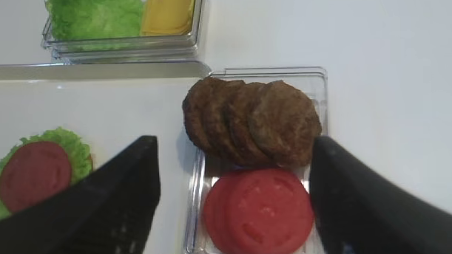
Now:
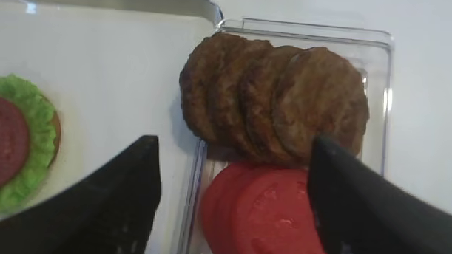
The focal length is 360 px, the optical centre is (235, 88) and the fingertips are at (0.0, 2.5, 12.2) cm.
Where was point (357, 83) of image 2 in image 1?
[309, 105]
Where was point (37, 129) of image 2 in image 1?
[77, 165]
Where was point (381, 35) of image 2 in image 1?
[317, 69]
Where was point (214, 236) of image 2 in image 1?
[214, 228]
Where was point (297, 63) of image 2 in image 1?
[262, 90]
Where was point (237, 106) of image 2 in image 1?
[223, 120]
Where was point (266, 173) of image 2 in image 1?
[250, 173]
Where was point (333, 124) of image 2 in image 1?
[293, 132]
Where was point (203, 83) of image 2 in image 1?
[199, 107]
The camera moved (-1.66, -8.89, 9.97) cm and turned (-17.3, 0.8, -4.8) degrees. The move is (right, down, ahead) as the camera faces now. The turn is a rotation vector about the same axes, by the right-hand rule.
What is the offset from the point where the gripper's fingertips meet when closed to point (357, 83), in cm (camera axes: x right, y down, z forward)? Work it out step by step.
In image 1: (309, 105)
Lens distortion: small
Without the rotation = (309, 105) rotated by (17.3, -0.8, 4.8) degrees = (309, 1)
Disparity in y = 1 - 83 = -82 px
Pixels from centre = 1 - 88 = -87 px
Depth = (focal length × move down - pixels from centre × move ahead) / disparity = (360 × (-8.89) - (-87) × 9.97) / (-82) = (-3200.4 - (-867.39)) / (-82) = -2333.01 / (-82) = 28.5 cm
Right of the camera = (x - centre x) × depth / focal length = (357 - 235) × 28.5 / 360 = 9.7 cm
Down from the camera = (y - centre y) × depth / focal length = (83 - 88) × 28.5 / 360 = -0.4 cm
Offset = (right, down, depth) - fingertips = (9.7, -0.4, 28.5) - (0.0, 2.5, 12.2) = (9.7, -2.9, 16.3) cm
If I closed now, would that point be between the fingertips? no
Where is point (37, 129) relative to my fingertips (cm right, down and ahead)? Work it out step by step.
In image 1: (77, 165)
Lens distortion: small
Without the rotation = (77, 165) rotated by (17.3, -0.8, 4.8) degrees = (72, 42)
Disparity in y = 42 - 129 = -87 px
Pixels from centre = 42 - 88 = -46 px
Depth = (focal length × move down - pixels from centre × move ahead) / disparity = (360 × (-8.89) - (-46) × 9.97) / (-87) = (-3200.4 - (-458.62)) / (-87) = -2741.78 / (-87) = 31.5 cm
Right of the camera = (x - centre x) × depth / focal length = (37 - 235) × 31.5 / 360 = -17.3 cm
Down from the camera = (y - centre y) × depth / focal length = (129 - 88) × 31.5 / 360 = 3.6 cm
Offset = (right, down, depth) - fingertips = (-17.3, 3.6, 31.5) - (0.0, 2.5, 12.2) = (-17.3, 1.1, 19.3) cm
If I closed now, would that point be between the fingertips? no
